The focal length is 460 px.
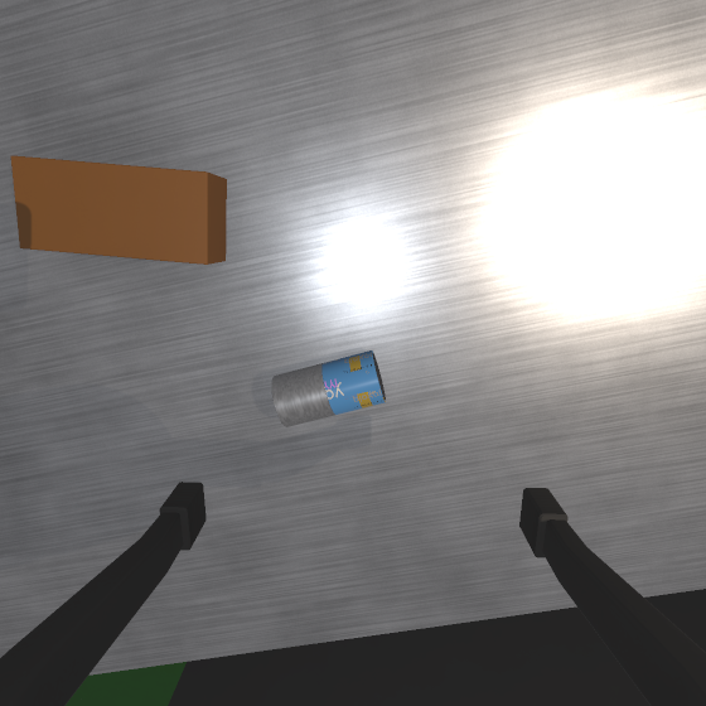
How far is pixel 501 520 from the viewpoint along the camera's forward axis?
0.252 metres

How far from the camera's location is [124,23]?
19.9 cm

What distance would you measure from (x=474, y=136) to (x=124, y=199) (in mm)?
153

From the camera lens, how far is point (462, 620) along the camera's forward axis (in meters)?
0.270

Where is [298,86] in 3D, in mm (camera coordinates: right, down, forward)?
(-24, -117, 202)

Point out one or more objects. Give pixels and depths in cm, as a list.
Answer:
- block (120, 209): 19.2 cm
- battery (328, 388): 21.0 cm

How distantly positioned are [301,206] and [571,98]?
0.415ft

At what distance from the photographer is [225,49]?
0.655 ft

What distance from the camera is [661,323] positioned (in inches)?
8.73

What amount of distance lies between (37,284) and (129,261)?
49 mm

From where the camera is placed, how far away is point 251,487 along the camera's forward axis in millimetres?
253

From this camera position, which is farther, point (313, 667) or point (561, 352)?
point (313, 667)

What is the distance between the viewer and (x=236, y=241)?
220 millimetres

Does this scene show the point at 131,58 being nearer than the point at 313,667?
Yes

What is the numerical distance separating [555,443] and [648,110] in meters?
0.159

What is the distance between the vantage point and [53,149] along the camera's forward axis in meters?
0.213

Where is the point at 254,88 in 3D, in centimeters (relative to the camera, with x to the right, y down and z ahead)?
(-4.4, -11.7, 20.3)
